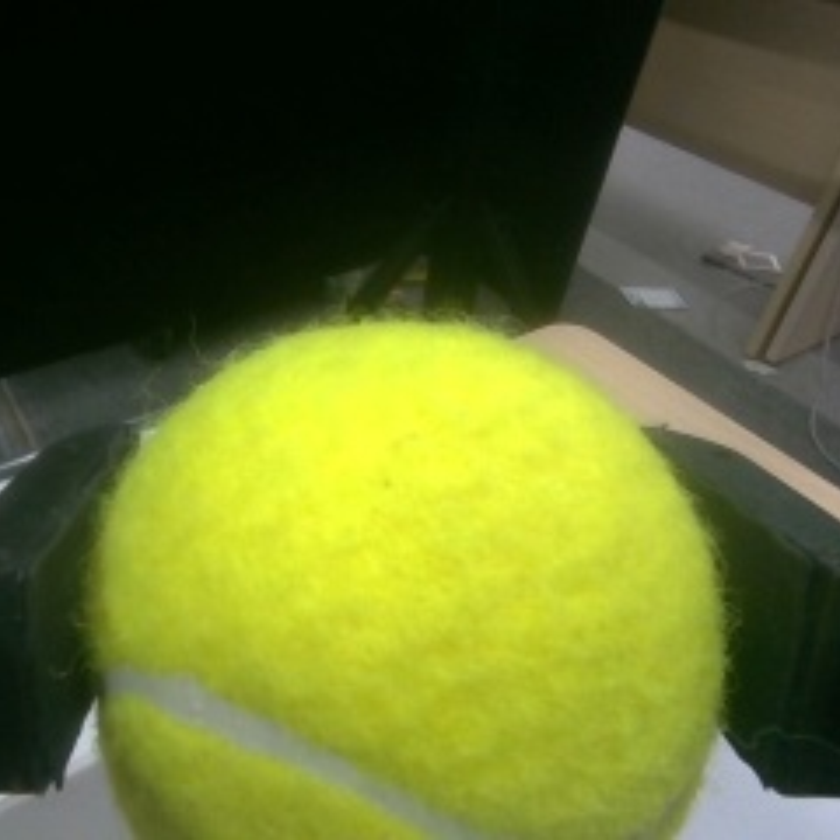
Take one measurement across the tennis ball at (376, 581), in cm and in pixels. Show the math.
Actual span ≈ 5.9 cm
Edges: (92, 581), (715, 581)
Span in the image = 715 − 92 = 623 px
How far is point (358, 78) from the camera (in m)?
1.217
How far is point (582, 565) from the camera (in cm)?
6.2
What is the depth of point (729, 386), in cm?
154.8
